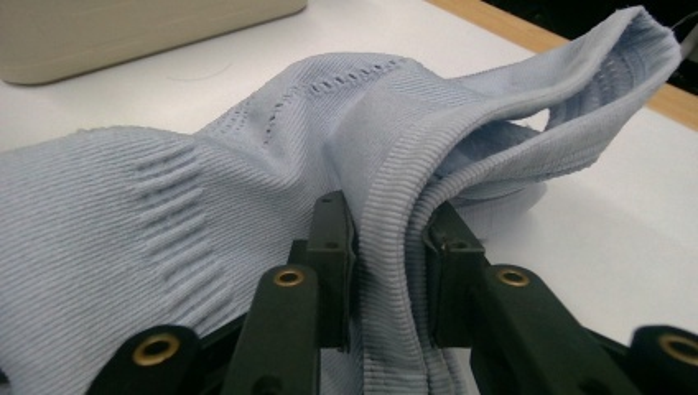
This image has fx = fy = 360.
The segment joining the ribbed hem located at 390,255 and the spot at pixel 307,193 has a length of 1.8 in.
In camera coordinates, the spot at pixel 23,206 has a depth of 2.9 in.
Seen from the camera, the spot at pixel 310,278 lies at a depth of 2.6 in.
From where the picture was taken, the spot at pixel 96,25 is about 9.2 in away.
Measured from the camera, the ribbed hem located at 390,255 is 3.2 in away.
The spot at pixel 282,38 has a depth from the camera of 11.8 in.
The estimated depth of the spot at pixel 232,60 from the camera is 10.8 in.
